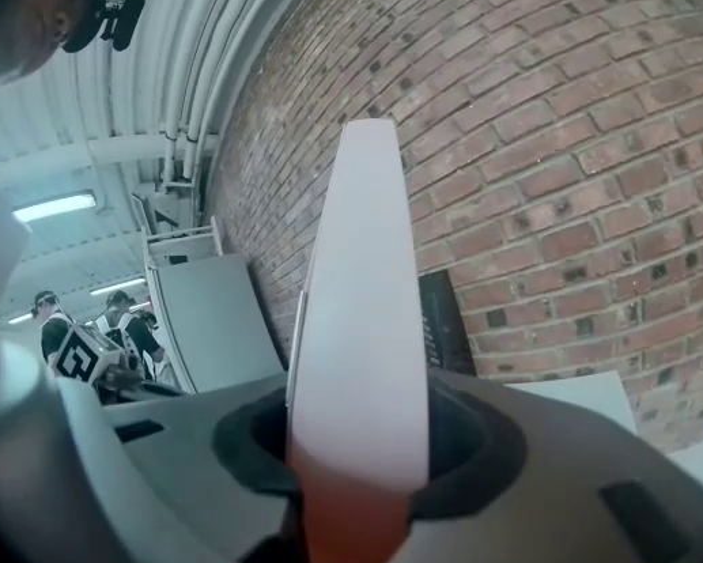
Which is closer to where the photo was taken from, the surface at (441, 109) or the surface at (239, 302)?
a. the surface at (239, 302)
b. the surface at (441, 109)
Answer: b.
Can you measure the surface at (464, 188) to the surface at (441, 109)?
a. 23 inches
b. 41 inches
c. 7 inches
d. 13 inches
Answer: c.
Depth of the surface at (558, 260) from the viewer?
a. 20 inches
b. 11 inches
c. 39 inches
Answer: b.
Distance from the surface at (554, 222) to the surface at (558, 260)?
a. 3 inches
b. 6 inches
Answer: a.
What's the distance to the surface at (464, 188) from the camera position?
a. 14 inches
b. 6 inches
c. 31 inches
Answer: a.
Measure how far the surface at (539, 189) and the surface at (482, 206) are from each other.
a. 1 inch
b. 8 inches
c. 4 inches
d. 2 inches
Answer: c.
